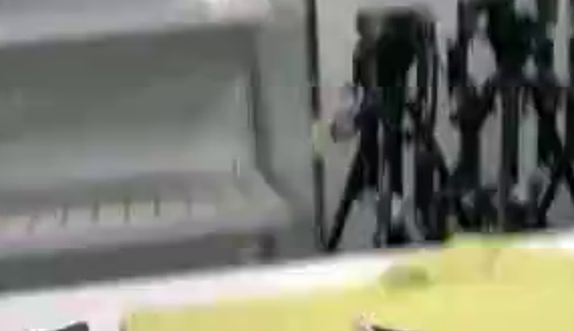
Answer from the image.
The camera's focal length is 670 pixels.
Which one is deeper in the image, the surface at column 301, row 89 or the surface at column 182, row 87? Tell me briefly.
=> The farther one is the surface at column 182, row 87.
Which one is deeper in the image, the surface at column 35, row 79 or the surface at column 246, row 295? Tell me briefly.
=> The farther one is the surface at column 35, row 79.
Need depth of the surface at column 35, row 67 from the camera. Tell me briefly.
=> Roughly 1.41 m.
From this vantage point, how far off is the surface at column 548, row 45? Tell me briefly.
=> That's 1.52 m.
